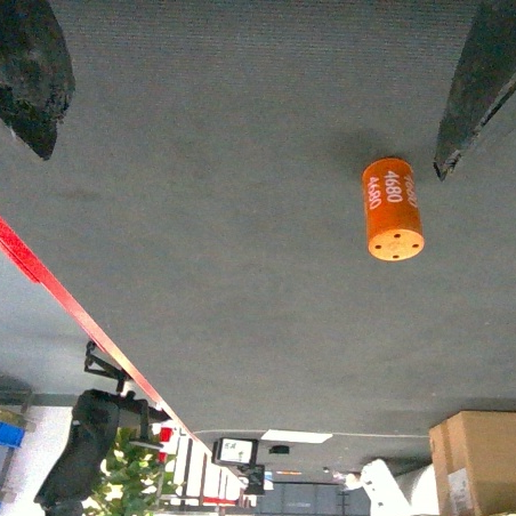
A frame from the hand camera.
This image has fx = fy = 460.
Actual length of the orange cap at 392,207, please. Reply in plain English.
My estimate is 9 cm.
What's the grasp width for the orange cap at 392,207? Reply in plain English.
I'd estimate 4 cm.
